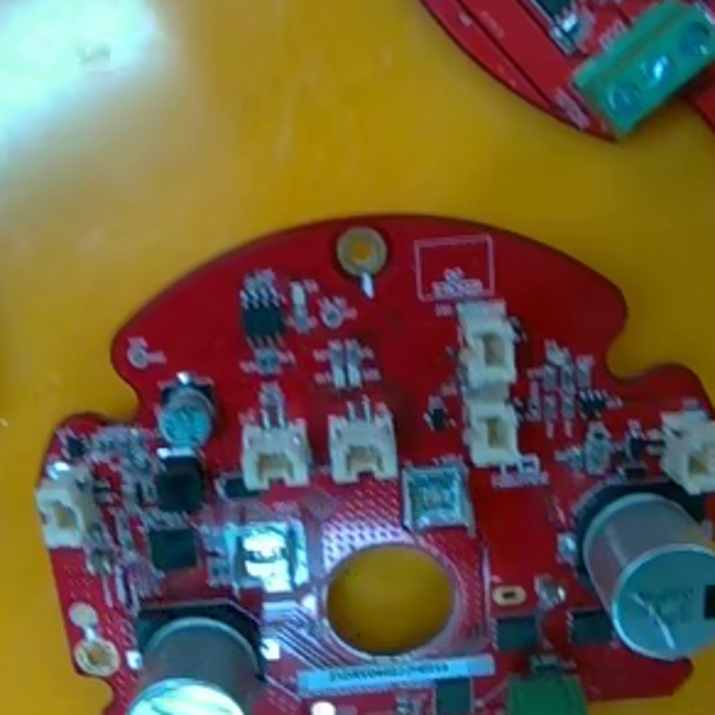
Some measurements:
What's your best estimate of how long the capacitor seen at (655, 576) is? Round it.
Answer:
0.02 m.
